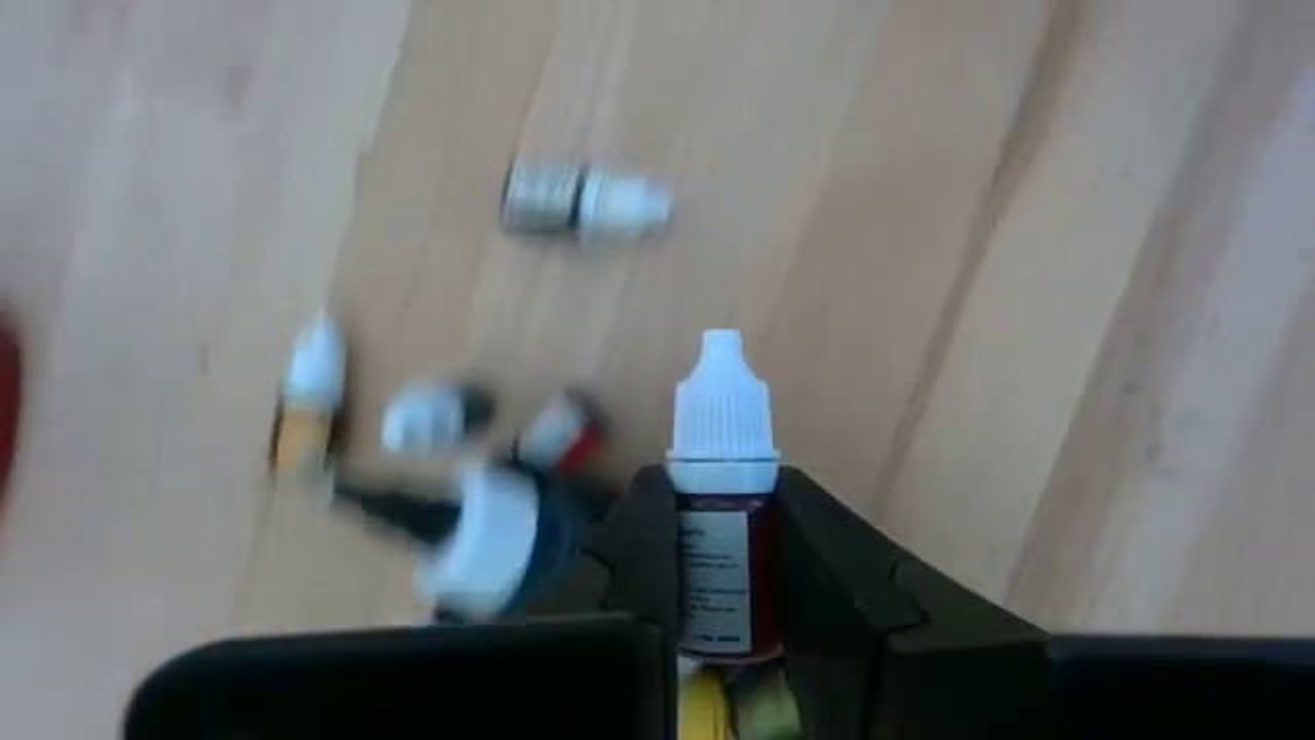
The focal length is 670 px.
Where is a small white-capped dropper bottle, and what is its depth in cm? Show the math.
Location: (722, 445)
Endpoints: (679, 495), (773, 494)
Size in the image = √((773 − 679)² + (495 − 494)²) = 94 px
True size ≈ 1.3 cm
Distance = focal length × true size ÷ size in the image = 670 × 1.3 ÷ 94 = 9.3 cm
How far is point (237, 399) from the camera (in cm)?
21.5
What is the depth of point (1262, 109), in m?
0.18
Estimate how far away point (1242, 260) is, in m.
0.18
